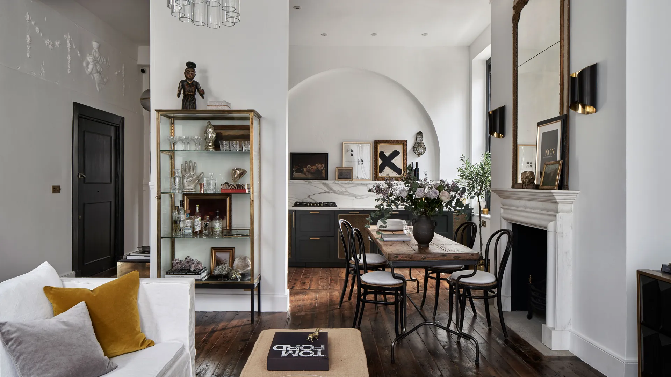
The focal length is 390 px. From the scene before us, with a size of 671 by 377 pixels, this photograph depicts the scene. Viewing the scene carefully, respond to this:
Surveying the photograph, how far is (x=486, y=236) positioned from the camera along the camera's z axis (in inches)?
220

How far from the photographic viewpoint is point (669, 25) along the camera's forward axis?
2523 millimetres

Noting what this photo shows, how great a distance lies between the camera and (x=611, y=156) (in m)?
2.59

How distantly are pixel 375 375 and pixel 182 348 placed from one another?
1.26m

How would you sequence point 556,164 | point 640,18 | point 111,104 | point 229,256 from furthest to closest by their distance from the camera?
1. point 111,104
2. point 229,256
3. point 556,164
4. point 640,18

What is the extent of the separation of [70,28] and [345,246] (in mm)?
4461

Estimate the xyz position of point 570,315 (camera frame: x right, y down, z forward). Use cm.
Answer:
(180, 97, 302)

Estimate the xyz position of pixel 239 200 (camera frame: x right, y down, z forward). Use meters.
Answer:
(-0.97, 0.12, 4.00)

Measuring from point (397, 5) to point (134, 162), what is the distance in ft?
15.5

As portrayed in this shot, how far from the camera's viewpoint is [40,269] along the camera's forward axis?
6.62 ft

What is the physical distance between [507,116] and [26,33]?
17.1 ft

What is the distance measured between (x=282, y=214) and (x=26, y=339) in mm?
2592

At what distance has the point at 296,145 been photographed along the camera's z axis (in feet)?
21.9

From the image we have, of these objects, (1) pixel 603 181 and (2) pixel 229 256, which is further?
(2) pixel 229 256

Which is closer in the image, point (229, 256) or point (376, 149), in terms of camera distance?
point (229, 256)

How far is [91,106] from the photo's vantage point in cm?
536

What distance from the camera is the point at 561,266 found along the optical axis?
9.91ft

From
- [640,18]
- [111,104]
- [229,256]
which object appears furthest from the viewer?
[111,104]

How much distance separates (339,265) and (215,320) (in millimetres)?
2653

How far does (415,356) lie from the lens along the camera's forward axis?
2918 mm

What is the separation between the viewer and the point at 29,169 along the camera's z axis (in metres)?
4.34

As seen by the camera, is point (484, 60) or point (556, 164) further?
point (484, 60)

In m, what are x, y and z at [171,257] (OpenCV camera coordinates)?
(-1.65, 0.69, 3.97)
